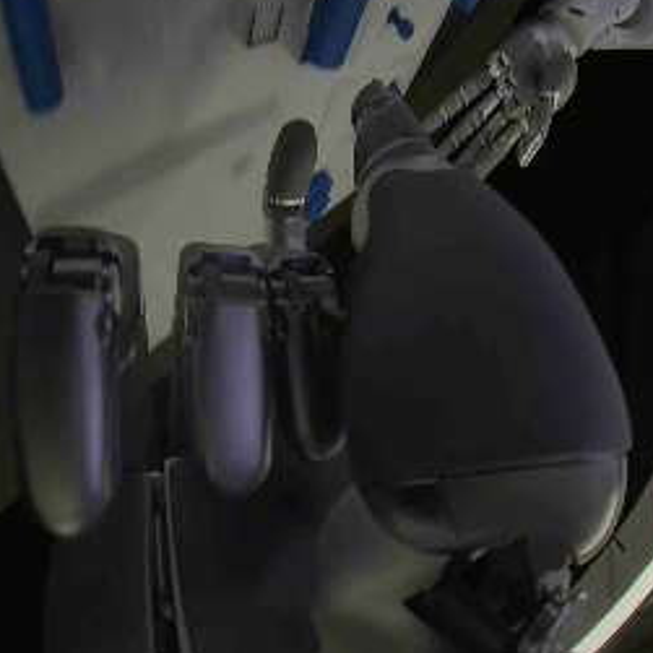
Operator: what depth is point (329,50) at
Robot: 15.4cm
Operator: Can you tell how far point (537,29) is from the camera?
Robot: 27.6cm
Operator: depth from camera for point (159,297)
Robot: 26.4cm
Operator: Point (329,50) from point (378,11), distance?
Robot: 7.7cm
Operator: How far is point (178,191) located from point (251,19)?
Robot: 9.0cm
